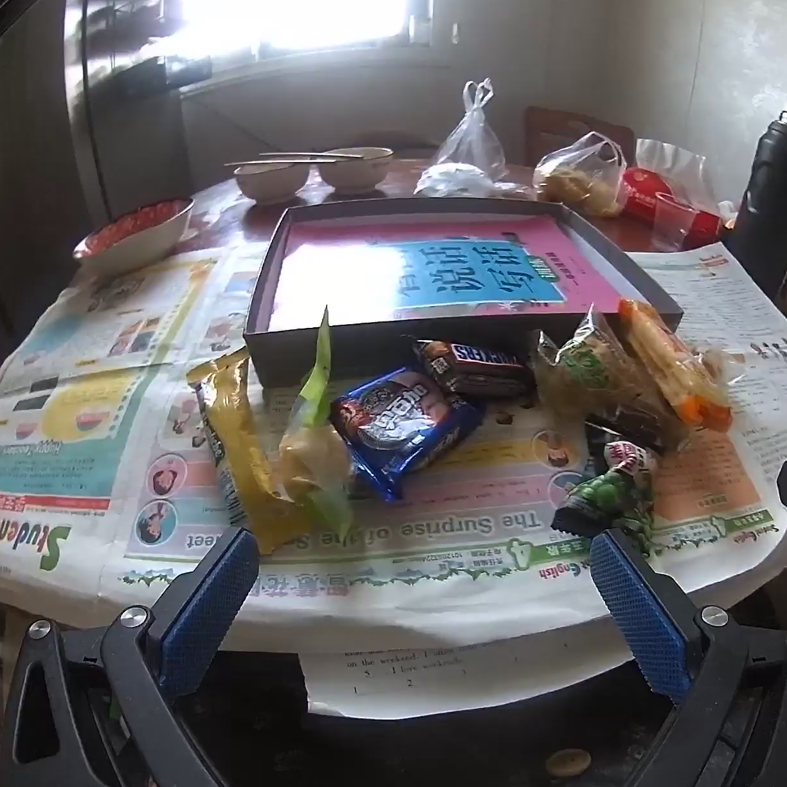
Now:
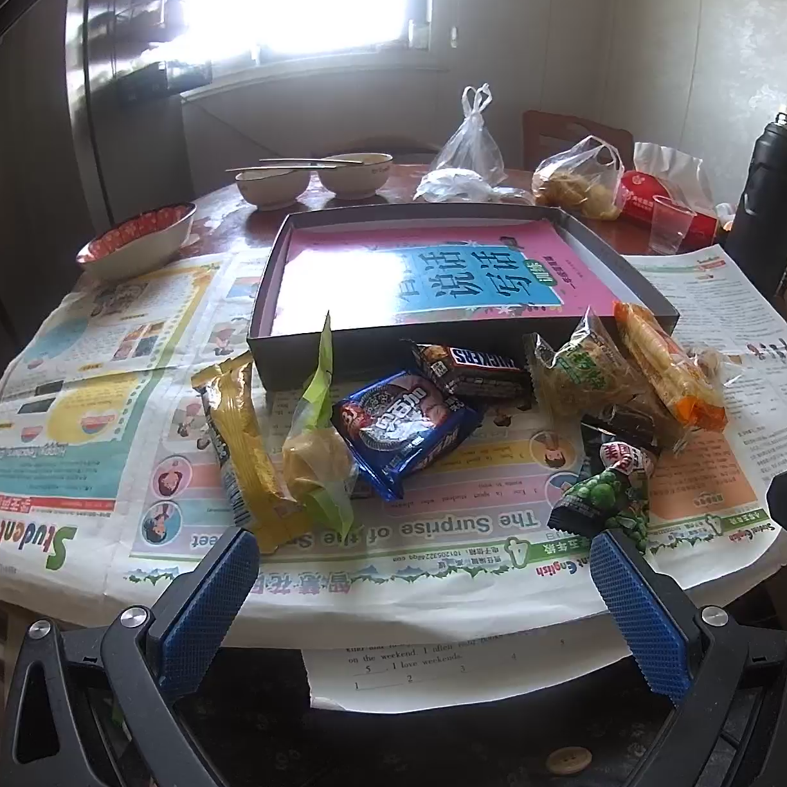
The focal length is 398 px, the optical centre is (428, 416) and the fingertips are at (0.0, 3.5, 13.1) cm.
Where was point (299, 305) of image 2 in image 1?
[297, 300]
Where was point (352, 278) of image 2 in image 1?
[351, 273]
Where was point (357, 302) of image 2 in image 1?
[356, 297]
